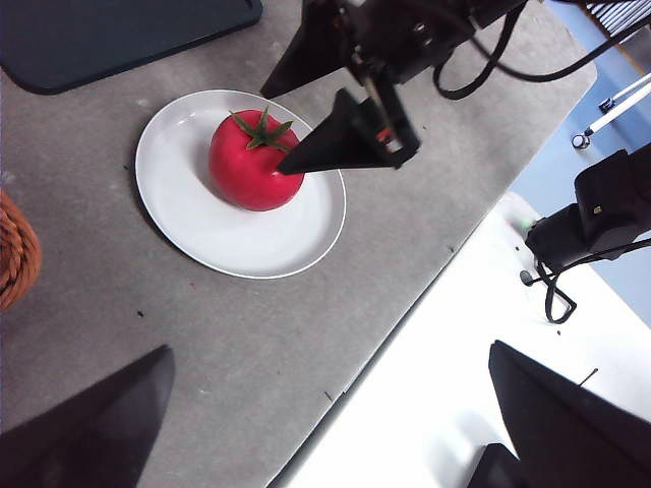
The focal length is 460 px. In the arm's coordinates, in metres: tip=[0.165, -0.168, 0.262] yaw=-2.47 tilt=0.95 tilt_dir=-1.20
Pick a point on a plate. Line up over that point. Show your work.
Plate: at (242, 243)
Going straight down, the gripper lands at: (198, 455)
Gap right in the picture ≈ 0.011 m
Gap up in the picture ≈ 0.165 m
Picture right, in the arm's axes = (cos(yaw), sin(yaw)) = (cos(-2.47), sin(-2.47)) = (-0.783, -0.622)
Picture up, in the arm's axes = (-sin(yaw), cos(yaw)) = (0.622, -0.783)
Move = gap right * picture right + gap up * picture up = 0.011 * (-0.783, -0.622) + 0.165 * (0.622, -0.783) = (0.094, -0.136) m
Goal = tip + move = (0.165, -0.168) + (0.094, -0.136) = (0.259, -0.304) m
Length of the move = sqrt(0.094^2 + (-0.136)^2) = 0.165 m
Lined up already (within 0.02 m)? 0.165 >= 0.02, so no
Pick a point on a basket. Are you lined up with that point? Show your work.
Basket: at (21, 256)
Going straight down, the gripper lands at: (198, 455)
Gap right in the picture ≈ -0.122 m
Gap up in the picture ≈ 0.092 m
Picture right, in the arm's axes = (cos(yaw), sin(yaw)) = (cos(-2.47), sin(-2.47)) = (-0.783, -0.622)
Picture up, in the arm's axes = (-sin(yaw), cos(yaw)) = (0.622, -0.783)
Move = gap right * picture right + gap up * picture up = -0.122 * (-0.783, -0.622) + 0.092 * (0.622, -0.783) = (0.153, 0.004) m
Goal = tip + move = (0.165, -0.168) + (0.153, 0.004) = (0.318, -0.164) m
Length of the move = sqrt(0.153^2 + 0.004^2) = 0.153 m
Lined up (within 0.02 m)? 0.153 >= 0.02, so no
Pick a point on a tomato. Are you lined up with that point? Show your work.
Tomato: at (249, 144)
Going straight down, the gripper lands at: (198, 455)
Gap right in the picture ≈ -0.003 m
Gap up in the picture ≈ 0.211 m
Picture right, in the arm's axes = (cos(yaw), sin(yaw)) = (cos(-2.47), sin(-2.47)) = (-0.783, -0.622)
Picture up, in the arm's axes = (-sin(yaw), cos(yaw)) = (0.622, -0.783)
Move = gap right * picture right + gap up * picture up = -0.003 * (-0.783, -0.622) + 0.211 * (0.622, -0.783) = (0.134, -0.163) m
Goal = tip + move = (0.165, -0.168) + (0.134, -0.163) = (0.299, -0.331) m
Length of the move = sqrt(0.134^2 + (-0.163)^2) = 0.211 m
Lined up (within 0.02 m)? 0.211 >= 0.02, so no
